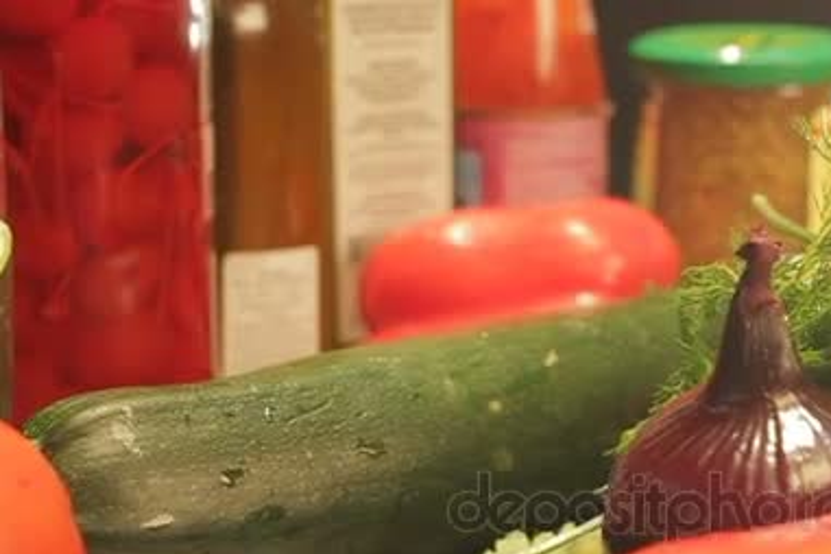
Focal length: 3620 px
From the red onion at (x=766, y=441) to the red tomato at (x=515, y=262) it is 32.8 cm.
The jar lid at (x=751, y=53) and the blurred background jar at (x=736, y=123) are 2.2 cm apart.
The estimated length of the red tomato at (x=515, y=262) is 9.1 cm.
The distance between the lens and the jar lid is 109.5 cm.
The blurred background jar at (x=736, y=123) has a depth from the camera of 109.8 cm.
